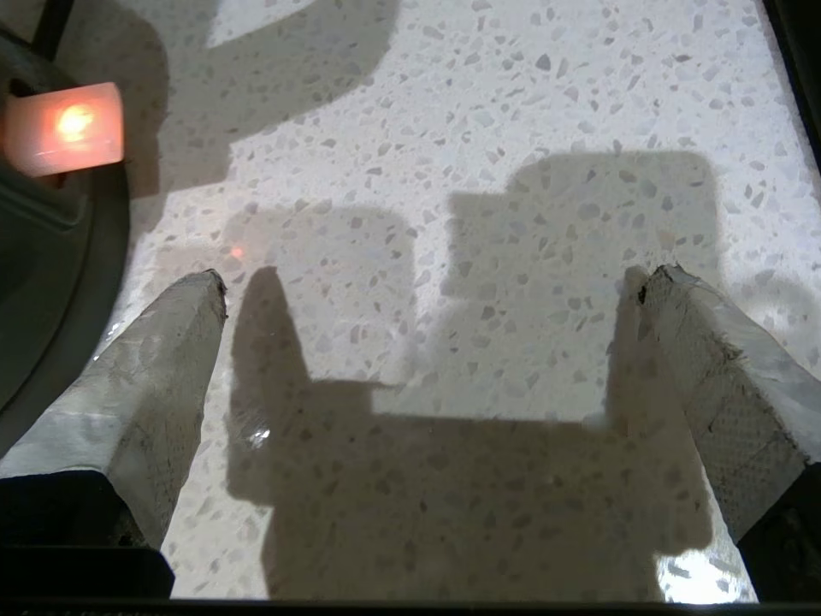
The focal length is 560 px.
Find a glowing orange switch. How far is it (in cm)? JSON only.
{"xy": [63, 128], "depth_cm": 12.1}
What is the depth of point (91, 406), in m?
0.082
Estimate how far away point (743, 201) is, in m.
0.138
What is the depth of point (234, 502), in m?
0.141
